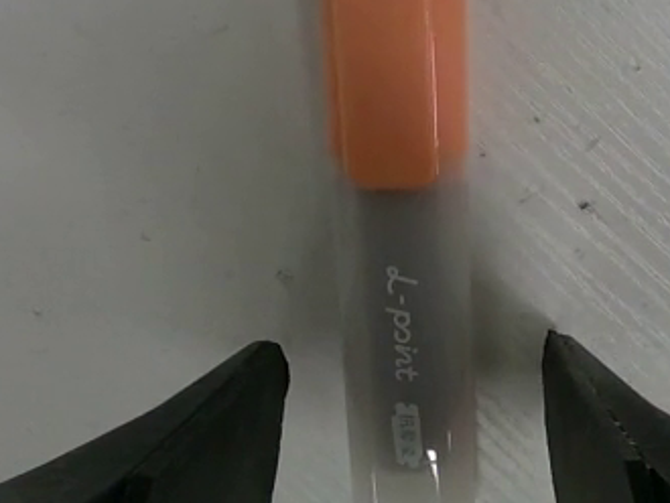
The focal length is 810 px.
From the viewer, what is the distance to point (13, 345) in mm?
172

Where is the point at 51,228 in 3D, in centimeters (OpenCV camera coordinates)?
(-5.4, -0.4, 16.2)

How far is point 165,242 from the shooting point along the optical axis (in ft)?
0.517

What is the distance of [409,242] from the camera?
0.139 metres

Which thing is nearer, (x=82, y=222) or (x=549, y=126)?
(x=549, y=126)

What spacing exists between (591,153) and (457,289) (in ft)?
0.111

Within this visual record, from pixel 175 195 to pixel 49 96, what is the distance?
0.094ft

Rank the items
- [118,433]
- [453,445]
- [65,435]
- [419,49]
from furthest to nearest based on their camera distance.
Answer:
[65,435]
[453,445]
[419,49]
[118,433]

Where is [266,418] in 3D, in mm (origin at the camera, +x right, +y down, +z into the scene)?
(-11, 28, 136)

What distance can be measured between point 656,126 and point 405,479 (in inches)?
3.21

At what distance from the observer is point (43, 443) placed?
17.8 cm

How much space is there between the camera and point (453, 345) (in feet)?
0.470

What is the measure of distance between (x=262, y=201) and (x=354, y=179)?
0.023 meters

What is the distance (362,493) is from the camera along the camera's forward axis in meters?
0.164

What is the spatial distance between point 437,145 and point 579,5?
0.033 meters

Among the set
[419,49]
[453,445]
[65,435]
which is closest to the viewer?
[419,49]

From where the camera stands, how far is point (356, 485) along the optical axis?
16.5 centimetres

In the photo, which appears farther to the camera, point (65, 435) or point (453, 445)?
point (65, 435)

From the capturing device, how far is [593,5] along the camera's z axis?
12.8 cm

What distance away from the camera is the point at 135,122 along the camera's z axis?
0.152 meters

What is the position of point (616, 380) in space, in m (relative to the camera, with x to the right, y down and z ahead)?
(0.041, 0.019, 0.113)

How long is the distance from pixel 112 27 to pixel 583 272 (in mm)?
95
